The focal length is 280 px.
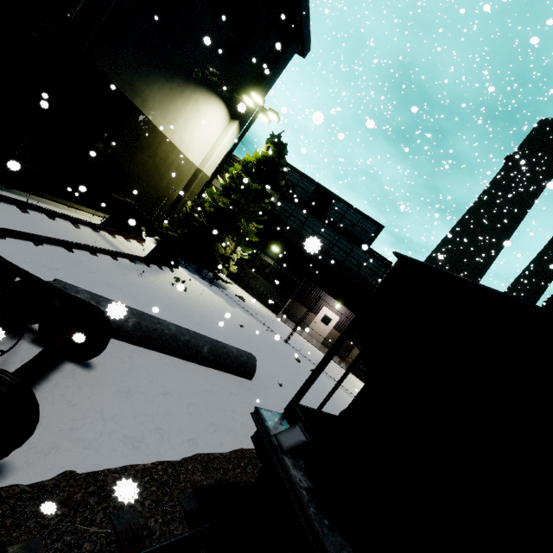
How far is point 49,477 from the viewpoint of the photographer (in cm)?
303

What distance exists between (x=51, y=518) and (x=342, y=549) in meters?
2.81

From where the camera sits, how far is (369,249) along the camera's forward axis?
1906cm

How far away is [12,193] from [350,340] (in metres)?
20.1

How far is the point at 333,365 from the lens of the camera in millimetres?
17656

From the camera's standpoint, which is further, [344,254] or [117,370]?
[344,254]

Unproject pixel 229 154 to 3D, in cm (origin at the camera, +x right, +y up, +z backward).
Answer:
(-275, 714, -1616)

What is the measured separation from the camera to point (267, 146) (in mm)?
17359

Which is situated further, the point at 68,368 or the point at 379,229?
the point at 379,229

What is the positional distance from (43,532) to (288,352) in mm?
11441

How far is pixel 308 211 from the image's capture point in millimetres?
19969

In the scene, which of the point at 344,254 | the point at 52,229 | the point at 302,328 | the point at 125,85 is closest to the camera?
the point at 52,229

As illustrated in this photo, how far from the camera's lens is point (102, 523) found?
9.46 feet

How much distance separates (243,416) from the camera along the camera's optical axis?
6395 millimetres

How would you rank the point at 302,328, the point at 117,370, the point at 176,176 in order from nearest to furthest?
1. the point at 117,370
2. the point at 176,176
3. the point at 302,328

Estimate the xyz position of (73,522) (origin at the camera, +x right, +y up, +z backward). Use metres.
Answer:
(-2.02, -2.45, -2.76)

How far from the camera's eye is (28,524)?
2549 millimetres

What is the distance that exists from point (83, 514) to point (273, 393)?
6023mm

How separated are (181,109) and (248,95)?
4.29 metres

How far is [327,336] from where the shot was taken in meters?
21.3

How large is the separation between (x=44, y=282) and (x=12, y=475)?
276 centimetres

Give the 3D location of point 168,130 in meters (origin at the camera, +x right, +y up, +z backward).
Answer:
(-5.45, 7.38, -14.02)

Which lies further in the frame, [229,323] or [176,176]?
[176,176]
